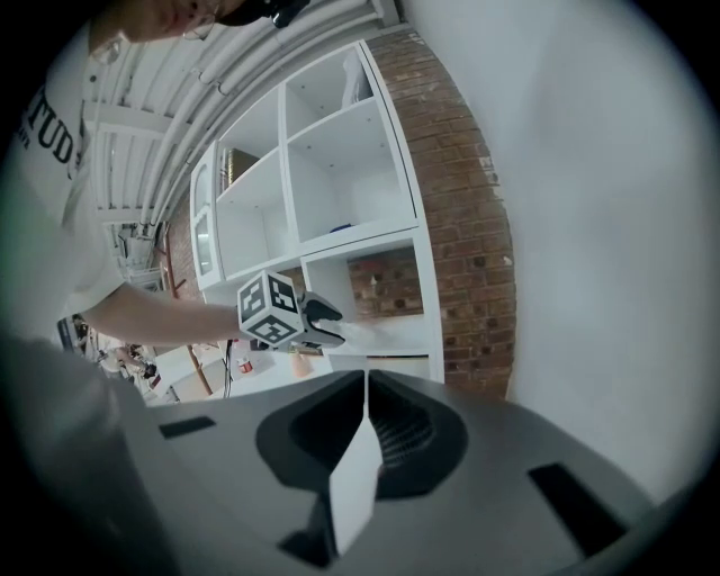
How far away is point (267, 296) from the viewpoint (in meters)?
0.195

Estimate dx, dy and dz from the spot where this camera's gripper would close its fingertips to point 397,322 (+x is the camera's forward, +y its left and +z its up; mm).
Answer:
(428, -115, -61)

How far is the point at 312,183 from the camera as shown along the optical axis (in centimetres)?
45.2

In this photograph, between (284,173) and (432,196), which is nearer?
(284,173)

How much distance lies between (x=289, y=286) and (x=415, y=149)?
2.189 feet

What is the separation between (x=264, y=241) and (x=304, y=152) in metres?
0.484

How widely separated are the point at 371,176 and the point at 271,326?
56.7cm

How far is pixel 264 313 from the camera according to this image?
18.9cm

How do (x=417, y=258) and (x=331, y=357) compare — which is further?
(x=331, y=357)

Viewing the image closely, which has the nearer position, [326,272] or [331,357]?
[331,357]

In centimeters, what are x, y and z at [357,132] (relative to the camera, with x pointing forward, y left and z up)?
(37.2, 1.9, 42.6)

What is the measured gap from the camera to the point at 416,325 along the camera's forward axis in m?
0.476

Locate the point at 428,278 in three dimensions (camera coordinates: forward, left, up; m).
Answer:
(0.310, -0.121, 0.016)

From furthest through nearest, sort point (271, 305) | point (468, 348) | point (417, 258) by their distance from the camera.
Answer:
point (468, 348), point (417, 258), point (271, 305)

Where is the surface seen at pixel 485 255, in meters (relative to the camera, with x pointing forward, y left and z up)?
(0.524, -0.430, 0.110)

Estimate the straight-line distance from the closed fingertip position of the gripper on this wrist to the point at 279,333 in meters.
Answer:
0.161

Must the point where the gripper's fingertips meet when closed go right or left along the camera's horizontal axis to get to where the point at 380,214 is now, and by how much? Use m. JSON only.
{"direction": "right", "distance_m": 0.063}

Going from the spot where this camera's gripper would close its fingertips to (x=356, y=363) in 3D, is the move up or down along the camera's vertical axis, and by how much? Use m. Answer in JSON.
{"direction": "down", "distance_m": 0.217}

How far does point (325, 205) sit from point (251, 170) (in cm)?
27.2

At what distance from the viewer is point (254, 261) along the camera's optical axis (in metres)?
0.686

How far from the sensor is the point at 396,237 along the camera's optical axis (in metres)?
0.316

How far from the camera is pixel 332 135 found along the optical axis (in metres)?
0.368

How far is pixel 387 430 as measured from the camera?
80 mm

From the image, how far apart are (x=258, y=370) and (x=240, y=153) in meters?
1.092

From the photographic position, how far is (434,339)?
0.327m

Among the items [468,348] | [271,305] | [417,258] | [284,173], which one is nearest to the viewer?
[271,305]

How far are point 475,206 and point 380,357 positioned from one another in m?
0.682
